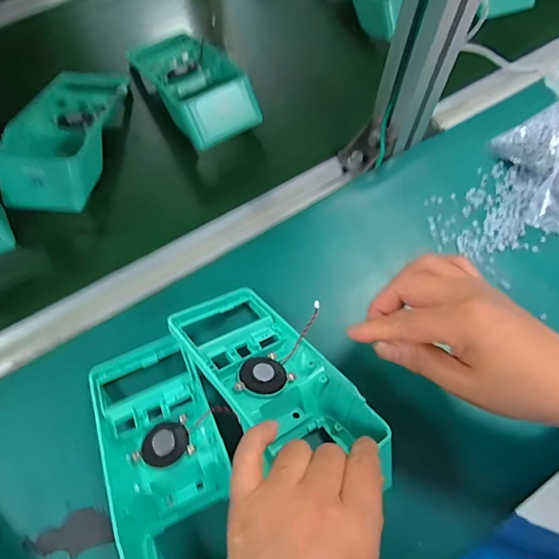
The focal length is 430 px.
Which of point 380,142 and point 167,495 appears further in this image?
point 380,142

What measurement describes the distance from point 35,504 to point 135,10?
66.2 cm

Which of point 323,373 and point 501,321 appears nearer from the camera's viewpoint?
point 501,321

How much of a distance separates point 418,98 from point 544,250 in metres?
0.184

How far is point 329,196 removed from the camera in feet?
1.469

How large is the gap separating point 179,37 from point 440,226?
14.89 inches

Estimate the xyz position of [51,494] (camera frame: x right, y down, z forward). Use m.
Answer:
(-0.168, 0.158, 0.317)

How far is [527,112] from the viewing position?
1.485 feet

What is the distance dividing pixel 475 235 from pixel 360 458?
0.263 m

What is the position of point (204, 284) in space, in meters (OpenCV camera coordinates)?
(-0.072, 0.005, 0.415)

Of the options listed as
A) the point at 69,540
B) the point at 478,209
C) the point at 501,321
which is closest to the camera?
the point at 501,321

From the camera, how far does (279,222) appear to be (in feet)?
1.472

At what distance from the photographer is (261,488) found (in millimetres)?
222

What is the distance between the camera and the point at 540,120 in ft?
1.424

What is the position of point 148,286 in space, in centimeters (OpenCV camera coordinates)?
(-12.3, 0.7, 40.7)

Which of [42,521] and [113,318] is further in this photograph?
[113,318]

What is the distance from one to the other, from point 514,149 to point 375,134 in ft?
0.474

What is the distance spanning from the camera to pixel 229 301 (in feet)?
1.205

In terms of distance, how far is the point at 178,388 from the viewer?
33.1 cm

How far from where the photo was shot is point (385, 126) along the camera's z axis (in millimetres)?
417

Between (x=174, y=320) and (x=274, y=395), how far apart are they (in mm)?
97

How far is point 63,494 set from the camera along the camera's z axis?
31.7 centimetres

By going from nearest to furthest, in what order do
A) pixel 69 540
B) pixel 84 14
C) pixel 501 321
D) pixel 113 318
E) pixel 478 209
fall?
pixel 501 321, pixel 69 540, pixel 113 318, pixel 478 209, pixel 84 14
